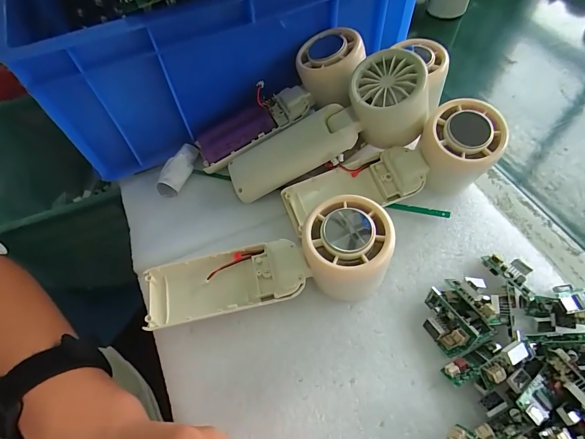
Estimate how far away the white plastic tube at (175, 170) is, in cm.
30.2
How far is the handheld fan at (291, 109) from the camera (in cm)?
29.4
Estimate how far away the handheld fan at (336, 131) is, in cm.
27.5
